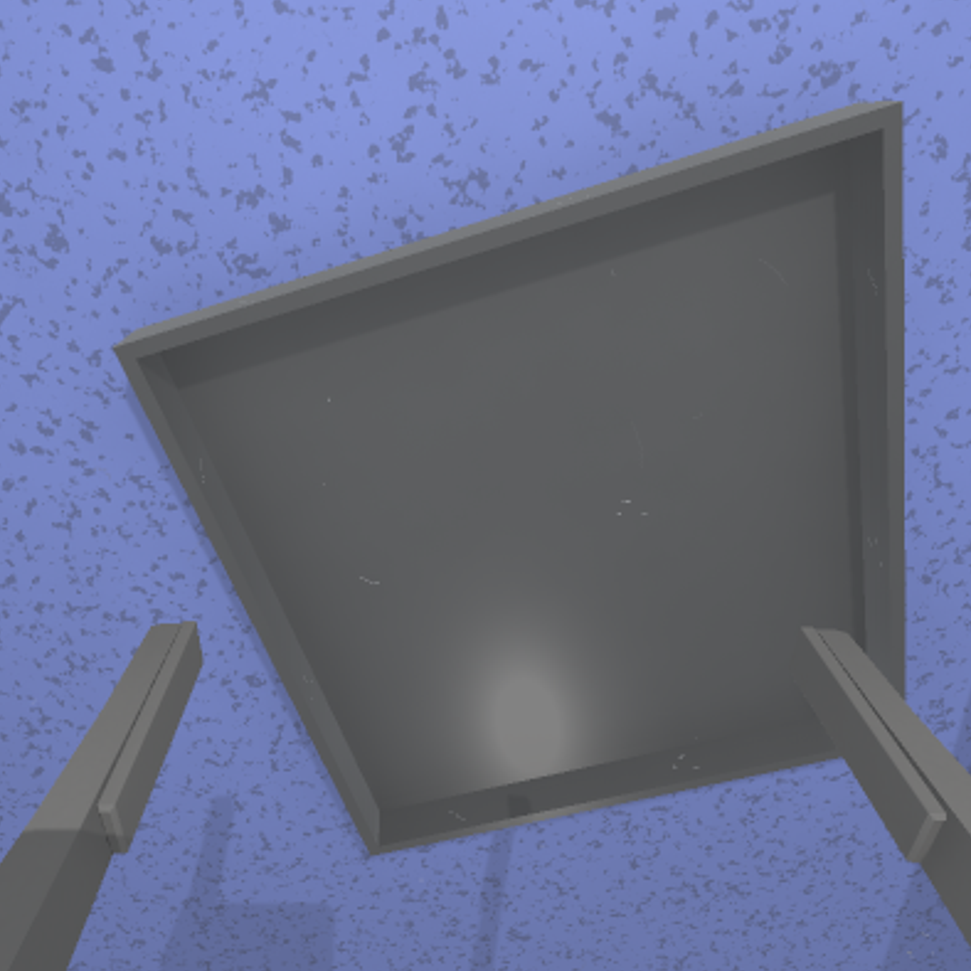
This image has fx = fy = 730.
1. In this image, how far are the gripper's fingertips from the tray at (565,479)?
144 mm
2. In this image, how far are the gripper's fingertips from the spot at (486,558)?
152 mm
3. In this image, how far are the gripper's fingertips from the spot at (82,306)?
176 mm
